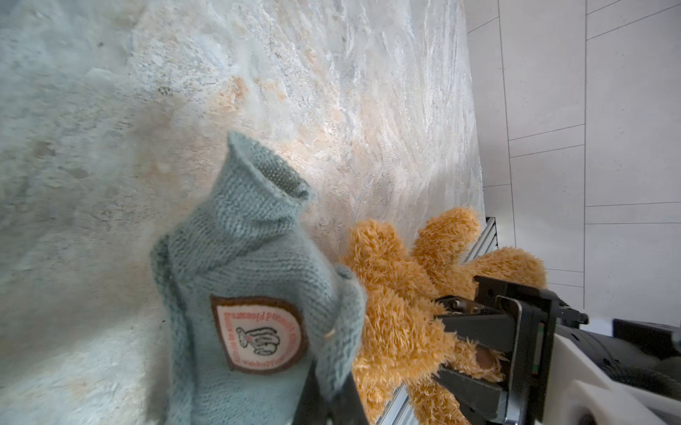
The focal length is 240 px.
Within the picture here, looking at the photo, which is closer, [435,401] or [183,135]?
[183,135]

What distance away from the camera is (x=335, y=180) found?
22.8cm

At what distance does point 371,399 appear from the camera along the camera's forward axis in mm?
161

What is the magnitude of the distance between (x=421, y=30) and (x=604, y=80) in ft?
1.236

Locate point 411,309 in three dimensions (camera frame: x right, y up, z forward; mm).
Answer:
(54, -51, 155)

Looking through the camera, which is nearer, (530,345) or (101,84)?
(101,84)

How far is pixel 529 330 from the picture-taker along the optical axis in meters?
0.147

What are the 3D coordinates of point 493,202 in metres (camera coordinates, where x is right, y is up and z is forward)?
(0.434, 0.057, 0.623)

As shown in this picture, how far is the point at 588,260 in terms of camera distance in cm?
53.8

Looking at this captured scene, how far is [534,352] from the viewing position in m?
0.147

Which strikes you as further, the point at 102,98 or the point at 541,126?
the point at 541,126

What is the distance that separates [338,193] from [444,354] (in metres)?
0.147

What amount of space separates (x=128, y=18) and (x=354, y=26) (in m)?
0.202

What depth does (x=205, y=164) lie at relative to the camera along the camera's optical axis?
0.489ft

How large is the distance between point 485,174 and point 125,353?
73.0 centimetres

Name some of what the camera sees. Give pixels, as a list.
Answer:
- sweater (240, 276)

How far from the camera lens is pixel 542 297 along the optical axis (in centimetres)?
15.2

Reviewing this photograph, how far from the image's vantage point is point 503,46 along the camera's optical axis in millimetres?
505
